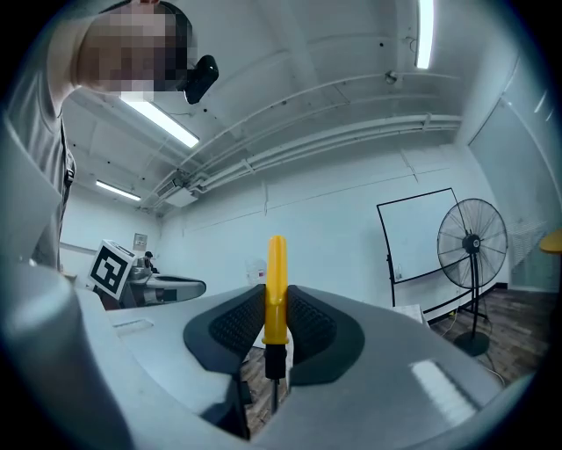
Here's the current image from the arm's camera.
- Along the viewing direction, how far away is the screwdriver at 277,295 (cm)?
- 10 cm.
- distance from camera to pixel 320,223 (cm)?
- 178 cm.
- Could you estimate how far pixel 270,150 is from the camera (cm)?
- 170 cm.
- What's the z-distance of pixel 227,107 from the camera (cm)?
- 165 cm.
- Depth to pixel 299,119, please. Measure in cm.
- 165 cm.
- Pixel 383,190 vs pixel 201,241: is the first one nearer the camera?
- Yes.
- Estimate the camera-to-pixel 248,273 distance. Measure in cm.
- 175 cm.
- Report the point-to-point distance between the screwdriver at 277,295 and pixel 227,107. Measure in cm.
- 258 cm.
